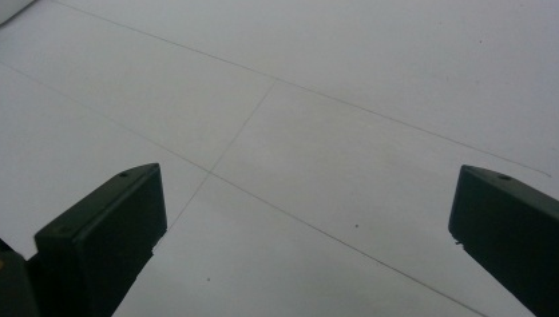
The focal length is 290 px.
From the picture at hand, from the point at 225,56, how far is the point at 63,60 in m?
0.17

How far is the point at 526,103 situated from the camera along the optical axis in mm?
192

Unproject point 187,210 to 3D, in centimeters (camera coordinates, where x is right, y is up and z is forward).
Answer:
(-6.0, -3.4, 19.0)

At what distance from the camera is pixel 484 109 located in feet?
0.64

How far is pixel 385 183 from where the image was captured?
0.18 metres

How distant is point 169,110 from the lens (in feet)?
0.76

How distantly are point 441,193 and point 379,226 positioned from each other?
0.04 meters

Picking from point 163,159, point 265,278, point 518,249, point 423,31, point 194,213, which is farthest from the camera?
point 423,31

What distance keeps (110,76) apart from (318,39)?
0.19 meters

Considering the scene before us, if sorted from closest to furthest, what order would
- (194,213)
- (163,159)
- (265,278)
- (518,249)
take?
(518,249) → (265,278) → (194,213) → (163,159)

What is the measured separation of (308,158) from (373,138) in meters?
0.05

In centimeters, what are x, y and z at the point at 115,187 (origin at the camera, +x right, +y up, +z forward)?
(-4.2, -0.8, 7.4)

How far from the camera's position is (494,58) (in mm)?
213

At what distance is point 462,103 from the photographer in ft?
0.65

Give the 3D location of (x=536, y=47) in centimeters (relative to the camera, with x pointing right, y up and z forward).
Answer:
(18.8, 8.1, 21.2)

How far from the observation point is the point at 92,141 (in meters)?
0.23

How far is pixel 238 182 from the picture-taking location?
7.66 inches

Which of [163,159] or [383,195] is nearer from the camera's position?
[383,195]

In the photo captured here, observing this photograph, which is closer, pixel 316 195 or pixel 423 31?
pixel 316 195

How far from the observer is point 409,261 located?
0.517 ft

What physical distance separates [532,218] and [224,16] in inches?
11.15

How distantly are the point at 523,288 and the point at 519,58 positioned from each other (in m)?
0.21

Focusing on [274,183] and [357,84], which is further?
[357,84]
